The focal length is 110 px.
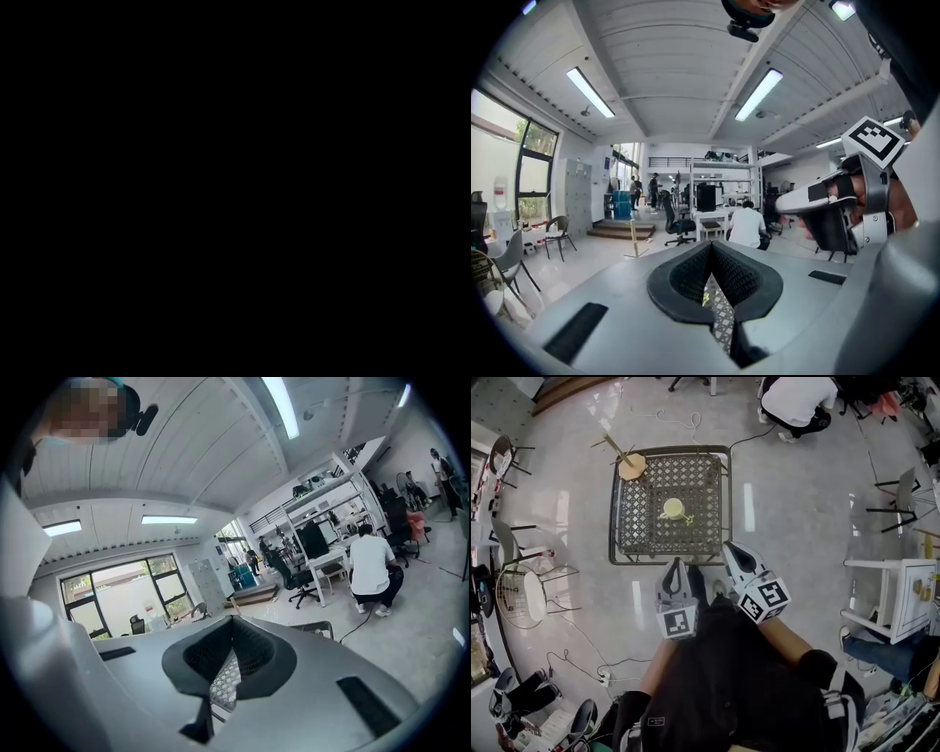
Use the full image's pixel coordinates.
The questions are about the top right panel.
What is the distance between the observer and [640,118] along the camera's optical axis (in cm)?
212.8

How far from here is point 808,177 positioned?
13.937ft

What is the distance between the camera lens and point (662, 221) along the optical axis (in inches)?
121.12

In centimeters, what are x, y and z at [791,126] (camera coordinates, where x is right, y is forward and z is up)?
(225.1, 235.9, 162.2)

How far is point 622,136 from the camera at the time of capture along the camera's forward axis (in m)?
2.63

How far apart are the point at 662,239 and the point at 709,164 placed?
2.16m

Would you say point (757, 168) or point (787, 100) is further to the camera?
point (757, 168)

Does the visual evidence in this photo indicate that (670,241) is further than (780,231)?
No

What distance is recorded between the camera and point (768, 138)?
321.7 centimetres

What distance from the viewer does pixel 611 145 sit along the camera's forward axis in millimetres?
3454

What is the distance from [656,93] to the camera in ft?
4.98

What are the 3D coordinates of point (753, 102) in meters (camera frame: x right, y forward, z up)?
(0.721, 1.438, 1.354)

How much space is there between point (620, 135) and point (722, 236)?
13.182 feet

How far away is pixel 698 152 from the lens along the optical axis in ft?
20.95

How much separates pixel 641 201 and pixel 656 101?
16.243ft

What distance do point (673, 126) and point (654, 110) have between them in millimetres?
756

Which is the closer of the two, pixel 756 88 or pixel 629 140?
pixel 756 88
